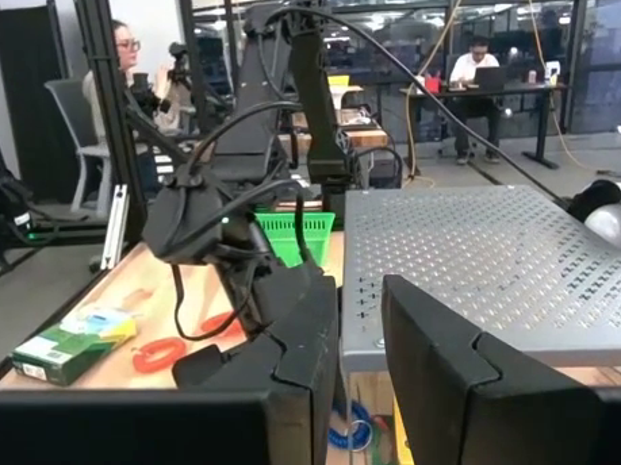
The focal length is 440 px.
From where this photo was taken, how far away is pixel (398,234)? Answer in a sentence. The estimated depth of pixel (398,234) from the camera is 0.39 m.
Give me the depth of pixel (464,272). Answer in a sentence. Along the camera's viewing axis, pixel (464,272) is 0.32 m out.
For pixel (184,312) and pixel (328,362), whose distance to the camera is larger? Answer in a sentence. Seen from the camera, of pixel (184,312) and pixel (328,362) the further one is pixel (184,312).
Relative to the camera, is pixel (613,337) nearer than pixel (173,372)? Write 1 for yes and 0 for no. 1
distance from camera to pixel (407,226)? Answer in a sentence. The camera is separated from pixel (407,226) by 0.41 m.
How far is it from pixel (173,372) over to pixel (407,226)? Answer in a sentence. The real-world distance between pixel (173,372) and pixel (407,226) is approximately 0.24 m.
